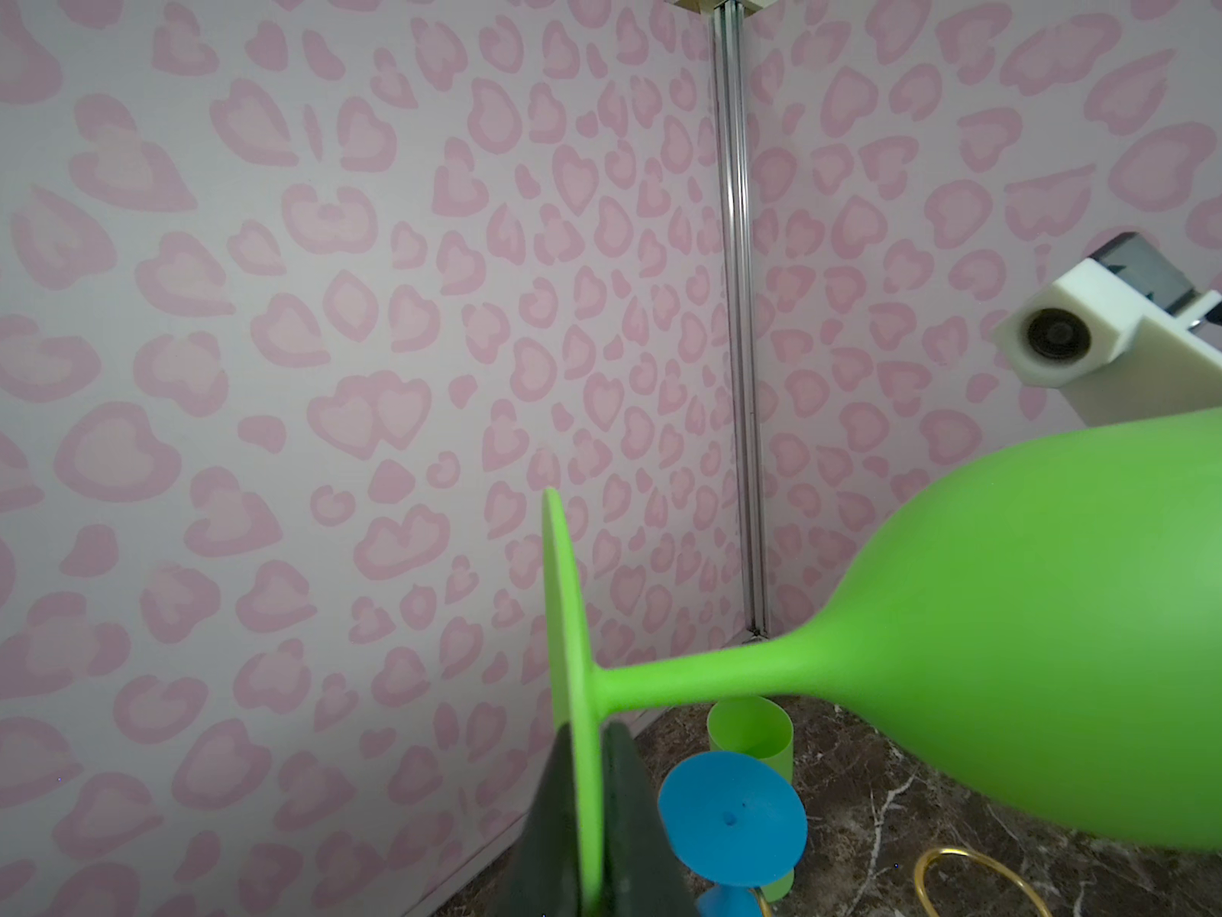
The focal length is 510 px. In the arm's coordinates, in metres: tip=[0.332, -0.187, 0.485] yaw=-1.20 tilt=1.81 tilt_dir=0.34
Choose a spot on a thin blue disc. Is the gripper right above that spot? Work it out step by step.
Thin blue disc: at (732, 813)
Going straight down, the gripper lands at: (583, 755)
Gap right in the image ≈ 0.059 m
Gap up in the image ≈ 0.146 m, after correcting for the viewing angle (in raw pixels, the point is below the landing spot)
Image right, in the arm's axes = (cos(yaw), sin(yaw)) = (cos(-1.20), sin(-1.20)) = (0.362, -0.932)
Image up, in the arm's axes = (-sin(yaw), cos(yaw)) = (0.932, 0.362)
Move = gap right × image right + gap up × image up = 0.059 × (0.362, -0.932) + 0.146 × (0.932, 0.362) = (0.157, -0.002) m
Goal = tip + move = (0.332, -0.187) + (0.157, -0.002) = (0.489, -0.189) m
Distance to move = √(0.157² + (-0.002)²) = 0.157 m
Lined up (within 0.02 m)? 0.157 ≥ 0.02, so no
